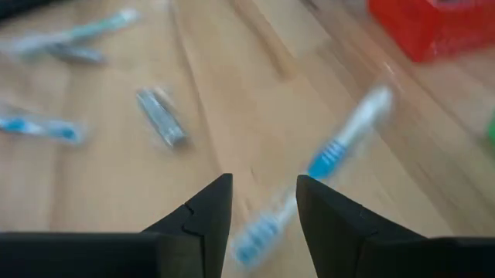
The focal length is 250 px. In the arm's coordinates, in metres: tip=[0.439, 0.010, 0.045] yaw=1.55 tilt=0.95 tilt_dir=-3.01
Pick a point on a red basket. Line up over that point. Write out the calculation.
Red basket: at (437, 28)
Where the gripper would land: (281, 217)
Offset right in the picture ≈ 0.112 m
Offset up in the picture ≈ 0.105 m
Picture right, in the arm's axes = (cos(yaw), sin(yaw)) = (cos(1.55), sin(1.55)) = (0.021, 1.000)
Picture up, in the arm's axes = (-sin(yaw), cos(yaw)) = (-1.000, 0.021)
Move = offset right × picture right + offset up × picture up = 0.112 × (0.021, 1.000) + 0.105 × (-1.000, 0.021) = (-0.103, 0.114) m
Goal = tip + move = (0.439, 0.010) + (-0.103, 0.114) = (0.336, 0.124) m
Length of the move = √((-0.103)² + 0.114²) = 0.154 m
Already lined up (within 0.02 m)? 0.154 ≥ 0.02, so no
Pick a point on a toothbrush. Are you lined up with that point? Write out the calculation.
Toothbrush: at (251, 246)
Where the gripper would land: (281, 217)
Offset right in the picture ≈ -0.017 m
Offset up in the picture ≈ -0.018 m
Picture right, in the arm's axes = (cos(yaw), sin(yaw)) = (cos(1.55), sin(1.55)) = (0.021, 1.000)
Picture up, in the arm's axes = (-sin(yaw), cos(yaw)) = (-1.000, 0.021)
Move = offset right × picture right + offset up × picture up = -0.017 × (0.021, 1.000) + (-0.018) × (-1.000, 0.021) = (0.018, -0.017) m
Goal = tip + move = (0.439, 0.010) + (0.018, -0.017) = (0.457, -0.007) m
Length of the move = √(0.018² + (-0.017)²) = 0.025 m
Lined up (within 0.02 m)? 0.025 ≥ 0.02, so no
